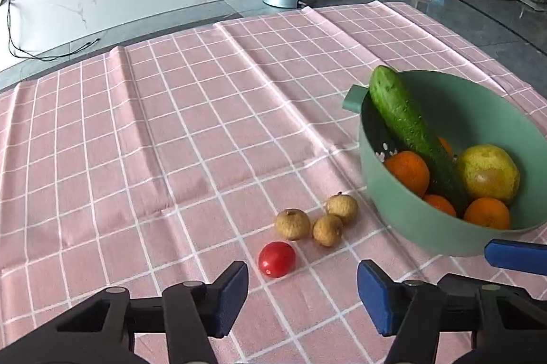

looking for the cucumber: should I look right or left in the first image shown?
Right.
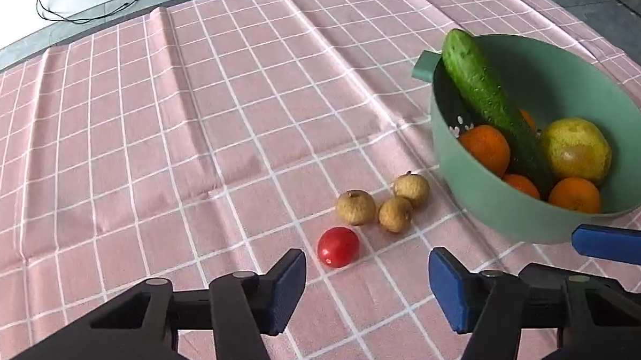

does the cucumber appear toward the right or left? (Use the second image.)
Right.
